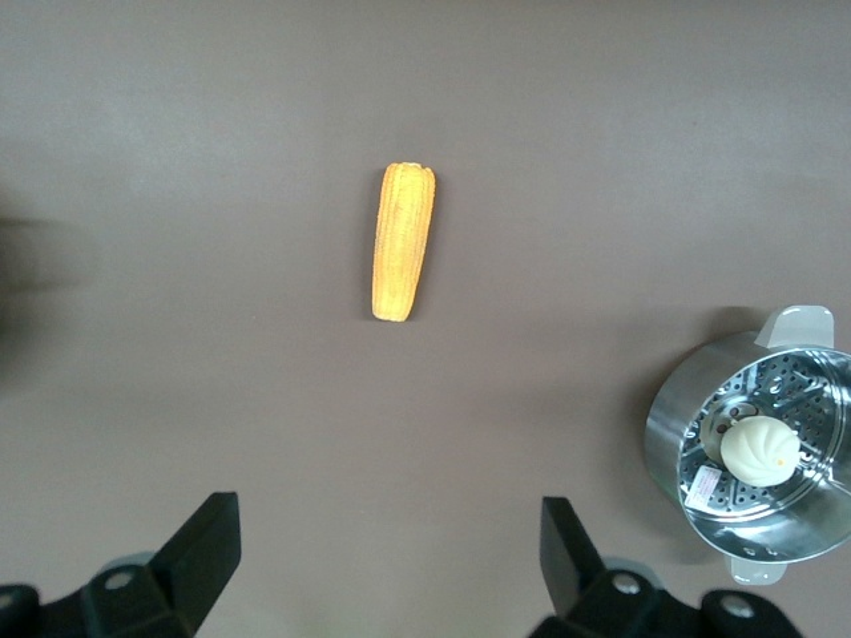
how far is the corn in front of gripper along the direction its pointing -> Approx. 0.336 meters.
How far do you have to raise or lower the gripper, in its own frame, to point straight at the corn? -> 0.130 meters up.
